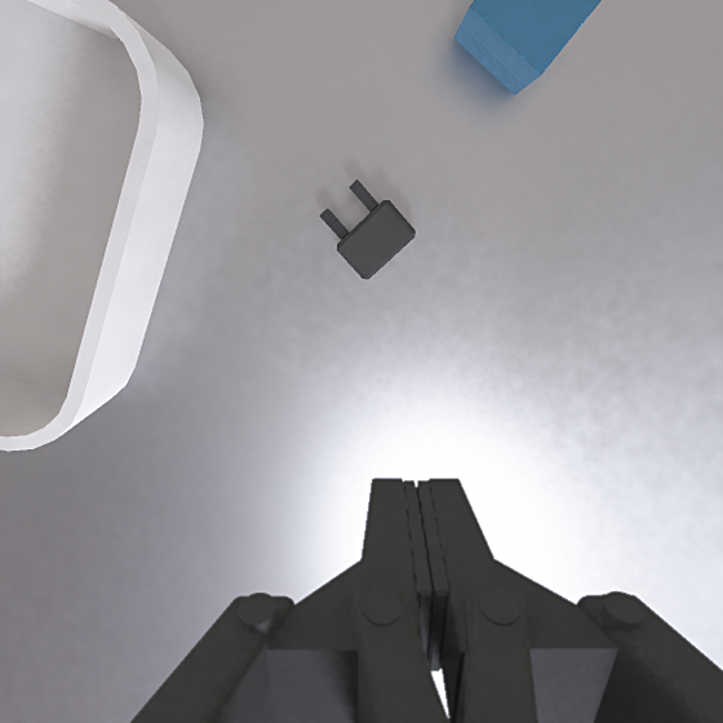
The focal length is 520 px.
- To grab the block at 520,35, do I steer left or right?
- Right.
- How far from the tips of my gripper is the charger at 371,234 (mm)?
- 211 millimetres.
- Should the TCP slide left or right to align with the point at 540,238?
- Right.
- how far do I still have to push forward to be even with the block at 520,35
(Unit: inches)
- 7.8 inches.
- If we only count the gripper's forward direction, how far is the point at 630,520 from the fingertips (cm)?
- 19.1 centimetres.
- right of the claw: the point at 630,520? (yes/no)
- Yes.
